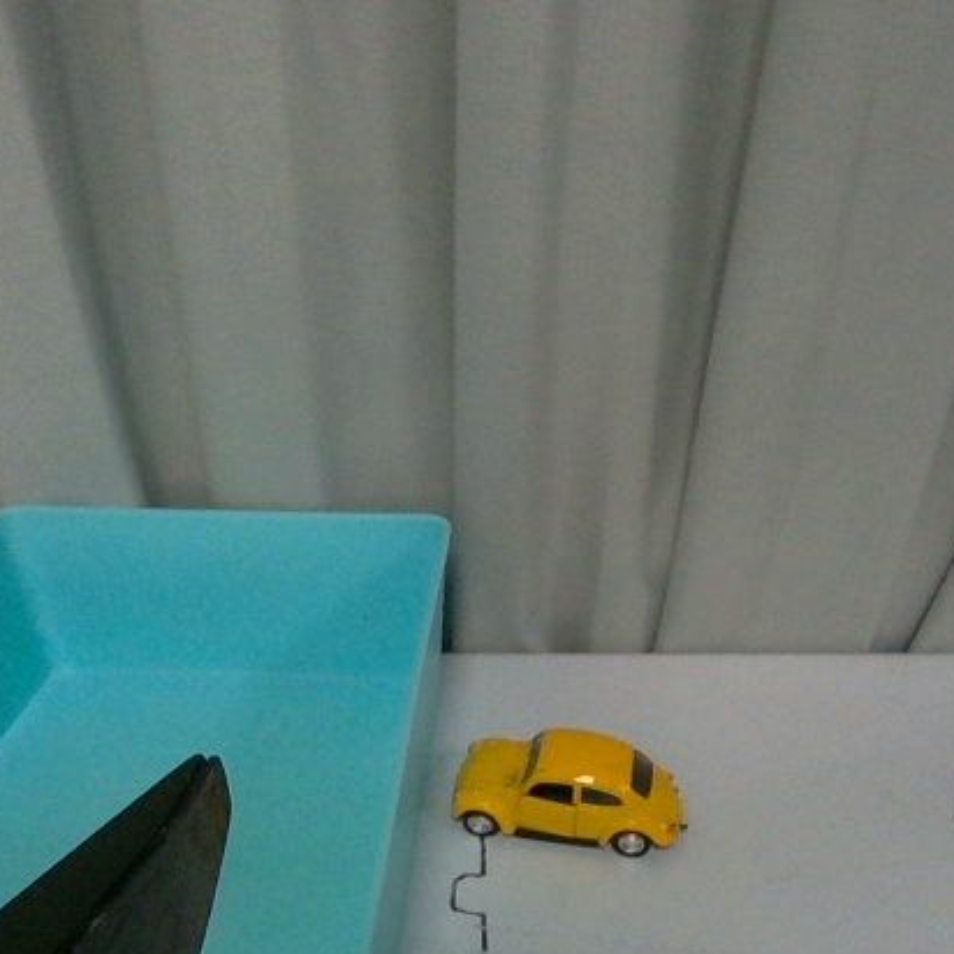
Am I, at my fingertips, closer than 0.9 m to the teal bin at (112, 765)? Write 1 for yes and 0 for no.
1

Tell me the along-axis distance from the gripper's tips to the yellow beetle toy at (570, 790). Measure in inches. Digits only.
9.1

